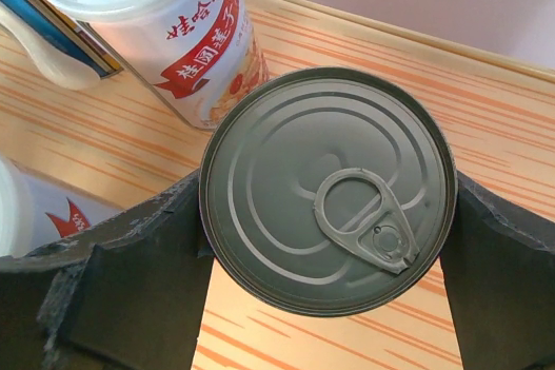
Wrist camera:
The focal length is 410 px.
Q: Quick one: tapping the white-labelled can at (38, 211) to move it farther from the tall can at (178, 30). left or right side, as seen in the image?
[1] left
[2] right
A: 2
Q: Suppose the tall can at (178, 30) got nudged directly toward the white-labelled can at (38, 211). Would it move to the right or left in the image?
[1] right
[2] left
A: 2
